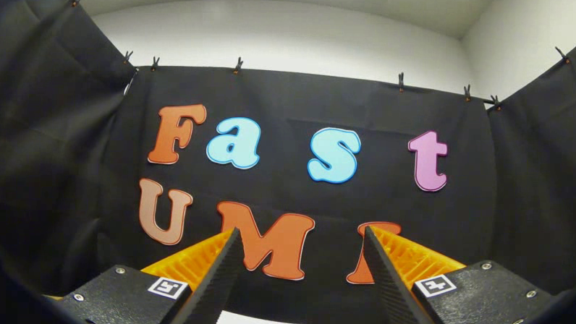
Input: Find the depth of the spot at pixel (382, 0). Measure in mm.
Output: Its depth is about 2002 mm.
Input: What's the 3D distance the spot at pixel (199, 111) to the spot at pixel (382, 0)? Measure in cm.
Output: approx 264.8 cm
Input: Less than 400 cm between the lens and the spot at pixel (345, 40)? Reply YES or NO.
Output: YES
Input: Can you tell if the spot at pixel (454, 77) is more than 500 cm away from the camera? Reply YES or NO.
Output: NO
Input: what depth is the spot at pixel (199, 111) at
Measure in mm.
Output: Somewhere near 949 mm.
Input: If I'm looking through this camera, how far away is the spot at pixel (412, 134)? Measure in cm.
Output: The spot at pixel (412, 134) sits about 81.0 cm away.
